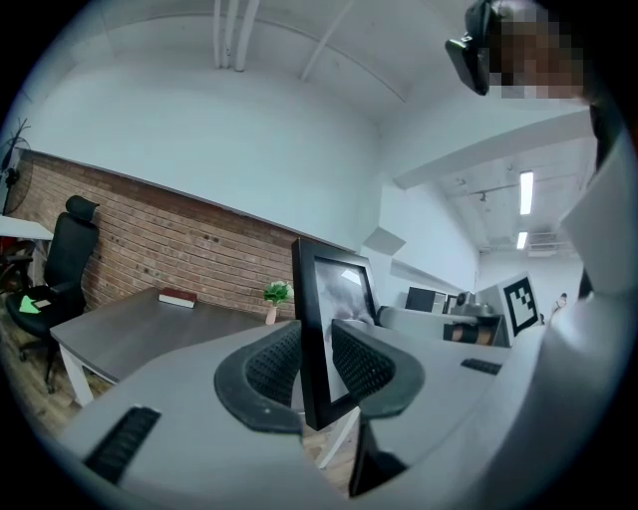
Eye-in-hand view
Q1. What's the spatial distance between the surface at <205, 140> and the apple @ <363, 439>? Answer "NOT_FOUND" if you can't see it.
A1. NOT_FOUND

Q2. the depth at the vase? Answer "NOT_FOUND" if you can't see it.
A2. About 0.909 m.

Q3. From the camera, how far is the surface at <369, 196>?
A3. About 1.271 m.

